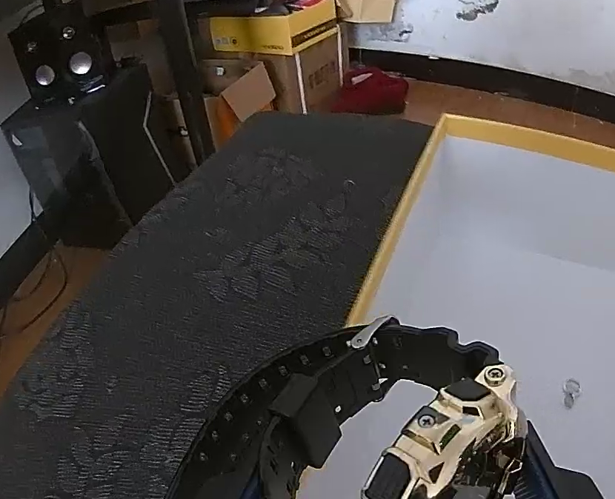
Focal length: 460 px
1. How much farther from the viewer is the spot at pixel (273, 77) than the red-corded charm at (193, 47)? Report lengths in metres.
Not found
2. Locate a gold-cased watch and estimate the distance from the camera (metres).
(436, 489), 0.068 m
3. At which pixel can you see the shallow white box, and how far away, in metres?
(607, 297), 0.281 m
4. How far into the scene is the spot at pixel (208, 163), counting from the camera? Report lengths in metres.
Roughly 0.474 m
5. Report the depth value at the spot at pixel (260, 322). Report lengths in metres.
Roughly 0.316 m
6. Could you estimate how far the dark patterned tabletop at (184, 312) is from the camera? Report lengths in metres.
Roughly 0.333 m
